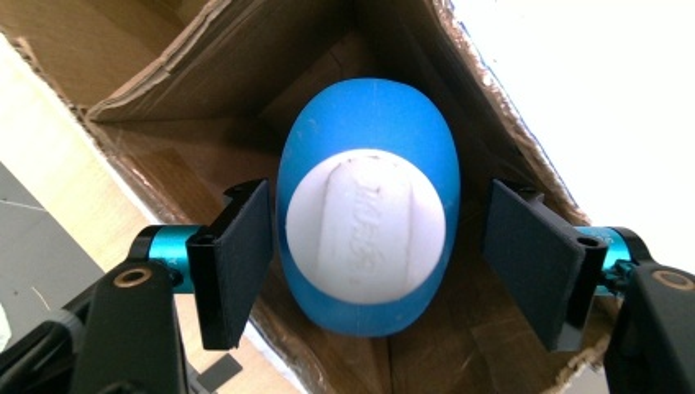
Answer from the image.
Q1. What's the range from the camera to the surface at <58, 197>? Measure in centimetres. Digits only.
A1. 28.6

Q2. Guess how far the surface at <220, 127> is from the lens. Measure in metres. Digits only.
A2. 0.178

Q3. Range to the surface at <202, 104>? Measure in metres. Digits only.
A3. 0.147

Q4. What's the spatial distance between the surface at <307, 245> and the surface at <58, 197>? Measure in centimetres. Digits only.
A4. 30.2

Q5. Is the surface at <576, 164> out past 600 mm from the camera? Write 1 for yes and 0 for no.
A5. 0

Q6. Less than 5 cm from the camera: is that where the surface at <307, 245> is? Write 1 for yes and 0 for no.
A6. 0

